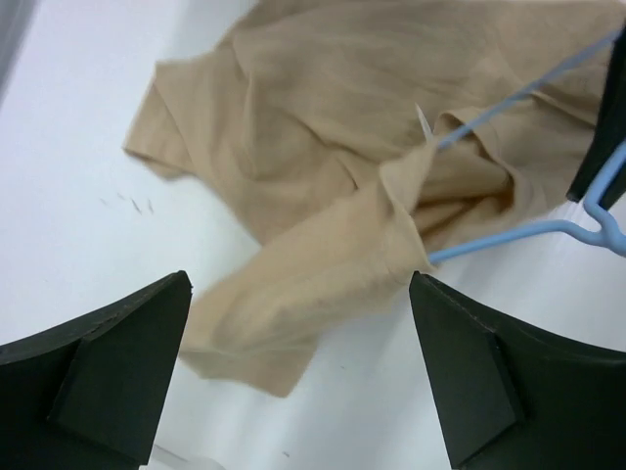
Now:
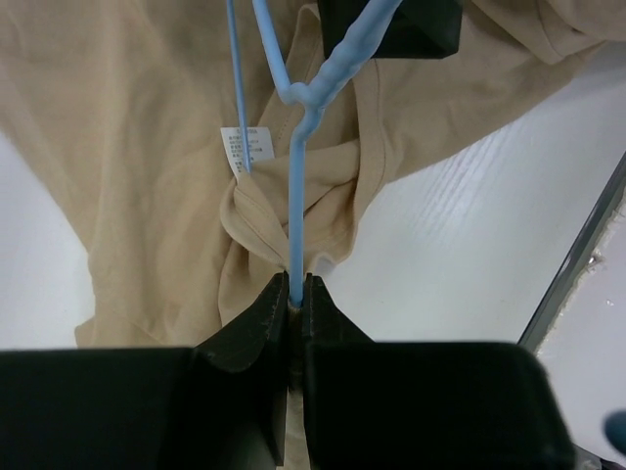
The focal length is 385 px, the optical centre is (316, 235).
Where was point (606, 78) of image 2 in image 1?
out of view
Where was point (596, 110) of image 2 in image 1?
out of view
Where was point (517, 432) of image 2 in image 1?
on the gripper
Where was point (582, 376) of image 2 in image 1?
out of view
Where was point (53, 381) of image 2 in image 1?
on the gripper
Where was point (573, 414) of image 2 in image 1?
out of view
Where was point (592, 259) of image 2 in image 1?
out of view
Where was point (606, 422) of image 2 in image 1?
out of view
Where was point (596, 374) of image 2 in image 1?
out of view
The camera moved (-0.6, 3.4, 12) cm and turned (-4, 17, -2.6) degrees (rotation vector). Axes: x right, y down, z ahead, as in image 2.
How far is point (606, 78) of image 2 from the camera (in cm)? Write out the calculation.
In image 1: out of view, so can't triangulate
Depth by eye ≈ 26.6 cm
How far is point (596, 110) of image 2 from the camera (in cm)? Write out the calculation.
In image 1: out of view, so can't triangulate
Depth by eye ≈ 26.7 cm
